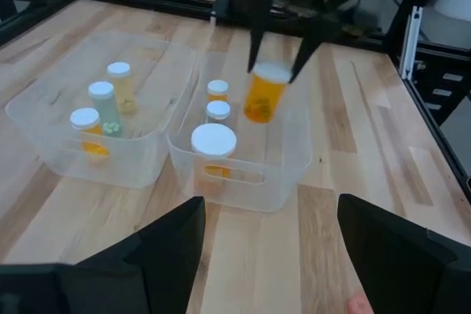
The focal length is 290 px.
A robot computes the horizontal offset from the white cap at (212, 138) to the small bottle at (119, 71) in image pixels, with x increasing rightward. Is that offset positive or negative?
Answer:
negative
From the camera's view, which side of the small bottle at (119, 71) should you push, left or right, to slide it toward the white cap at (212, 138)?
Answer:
left
